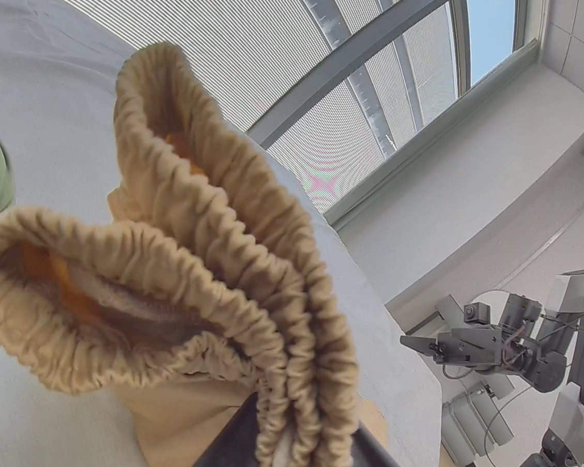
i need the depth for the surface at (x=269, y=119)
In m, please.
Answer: around 1.4m
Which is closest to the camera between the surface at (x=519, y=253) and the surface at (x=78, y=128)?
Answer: the surface at (x=78, y=128)
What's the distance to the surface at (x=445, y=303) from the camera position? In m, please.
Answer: around 2.1m
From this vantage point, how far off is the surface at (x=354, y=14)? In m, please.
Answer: around 1.2m
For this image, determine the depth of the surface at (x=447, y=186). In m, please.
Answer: around 1.9m
